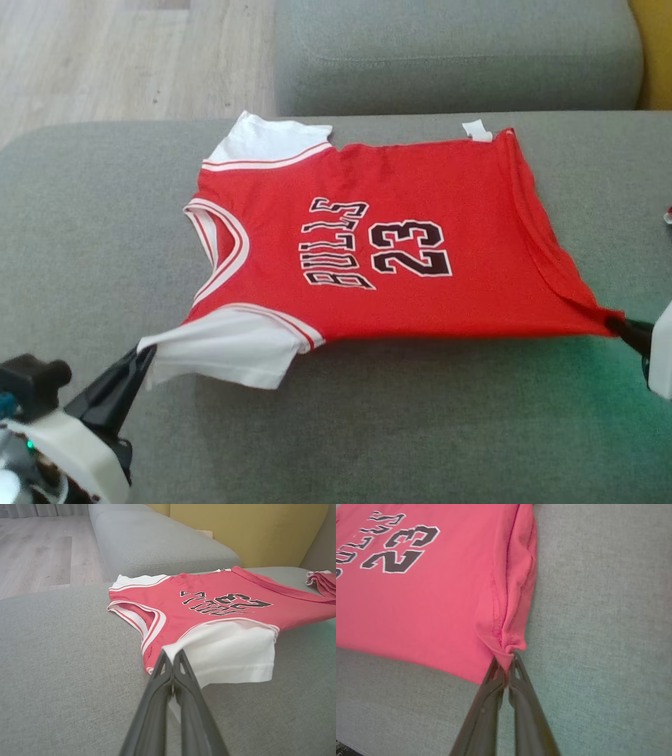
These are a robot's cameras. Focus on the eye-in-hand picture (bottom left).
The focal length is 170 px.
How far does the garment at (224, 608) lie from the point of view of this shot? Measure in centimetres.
32.6 cm
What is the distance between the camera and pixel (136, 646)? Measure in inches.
10.4 in
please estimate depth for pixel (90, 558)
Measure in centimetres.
153.3 cm
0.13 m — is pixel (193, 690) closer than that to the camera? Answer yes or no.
yes
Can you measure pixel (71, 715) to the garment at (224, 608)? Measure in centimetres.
29.1 cm
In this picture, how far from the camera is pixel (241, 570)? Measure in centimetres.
49.1 cm
